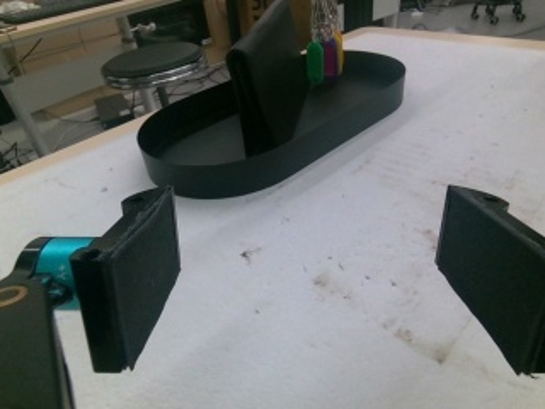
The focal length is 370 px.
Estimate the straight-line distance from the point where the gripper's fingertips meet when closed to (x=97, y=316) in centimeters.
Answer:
6.3

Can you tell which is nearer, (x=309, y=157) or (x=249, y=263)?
(x=249, y=263)

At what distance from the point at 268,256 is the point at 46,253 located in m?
0.16

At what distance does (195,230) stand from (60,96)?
168.9cm

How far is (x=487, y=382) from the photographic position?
6.04 inches

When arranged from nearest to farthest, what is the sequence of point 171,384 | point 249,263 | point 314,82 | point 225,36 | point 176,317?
point 171,384, point 176,317, point 249,263, point 314,82, point 225,36

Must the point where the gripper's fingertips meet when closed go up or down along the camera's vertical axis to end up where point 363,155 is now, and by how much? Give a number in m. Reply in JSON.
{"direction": "up", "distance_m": 0.048}

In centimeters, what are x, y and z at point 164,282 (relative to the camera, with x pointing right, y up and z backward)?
(-2.7, -2.0, -9.4)

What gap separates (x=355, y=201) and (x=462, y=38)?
43.9 centimetres

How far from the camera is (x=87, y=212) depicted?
11.47 inches

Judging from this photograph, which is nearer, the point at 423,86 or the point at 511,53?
the point at 423,86

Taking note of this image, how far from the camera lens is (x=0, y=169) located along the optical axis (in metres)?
1.68

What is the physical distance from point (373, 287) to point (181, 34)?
302.6cm

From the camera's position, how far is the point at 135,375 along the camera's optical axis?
17.5 centimetres

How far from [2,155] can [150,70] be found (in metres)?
1.16

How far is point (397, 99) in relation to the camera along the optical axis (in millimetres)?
362

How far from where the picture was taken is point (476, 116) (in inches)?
13.48

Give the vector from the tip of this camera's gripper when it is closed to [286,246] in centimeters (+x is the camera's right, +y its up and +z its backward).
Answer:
(-0.2, -1.9, -12.0)

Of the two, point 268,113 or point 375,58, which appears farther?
point 375,58

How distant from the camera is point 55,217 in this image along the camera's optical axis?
29.1 cm

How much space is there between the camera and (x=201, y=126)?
1.268 feet

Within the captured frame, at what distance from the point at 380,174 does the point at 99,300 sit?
0.816 feet

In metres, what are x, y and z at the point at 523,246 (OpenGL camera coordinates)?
(0.050, -0.008, -0.073)

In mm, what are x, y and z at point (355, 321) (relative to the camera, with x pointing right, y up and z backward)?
(41, -58, -184)

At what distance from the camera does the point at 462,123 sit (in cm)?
33.4

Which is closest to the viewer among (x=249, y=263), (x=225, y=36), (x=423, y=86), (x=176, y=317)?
(x=176, y=317)

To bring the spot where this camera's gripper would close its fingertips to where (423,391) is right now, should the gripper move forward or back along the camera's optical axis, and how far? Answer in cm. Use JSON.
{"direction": "forward", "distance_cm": 4.1}
